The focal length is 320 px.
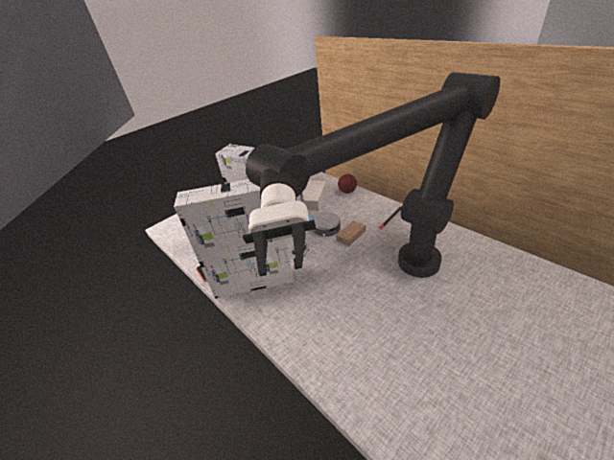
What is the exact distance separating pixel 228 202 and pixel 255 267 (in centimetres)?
19.3

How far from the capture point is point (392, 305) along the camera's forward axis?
73.4cm

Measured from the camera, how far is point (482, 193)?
108.5 cm

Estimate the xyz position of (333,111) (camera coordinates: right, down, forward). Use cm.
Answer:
(11.4, -51.2, 138.5)

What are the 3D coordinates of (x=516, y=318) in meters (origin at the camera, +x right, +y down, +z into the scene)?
(0.441, 0.187, 0.675)

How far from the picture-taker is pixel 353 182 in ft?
3.518

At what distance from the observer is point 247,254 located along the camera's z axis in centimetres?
73.6

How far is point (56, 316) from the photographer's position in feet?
6.727

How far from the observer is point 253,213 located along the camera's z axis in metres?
0.471

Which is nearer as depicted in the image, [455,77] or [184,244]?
[455,77]

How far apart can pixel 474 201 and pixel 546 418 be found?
2.444ft

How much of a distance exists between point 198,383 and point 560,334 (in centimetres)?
153.2

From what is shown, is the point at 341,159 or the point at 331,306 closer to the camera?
the point at 341,159

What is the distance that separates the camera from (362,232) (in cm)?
93.0

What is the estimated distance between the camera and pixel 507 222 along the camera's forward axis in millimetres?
1072

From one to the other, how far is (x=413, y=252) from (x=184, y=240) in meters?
0.683

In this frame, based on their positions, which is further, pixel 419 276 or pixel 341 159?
pixel 419 276
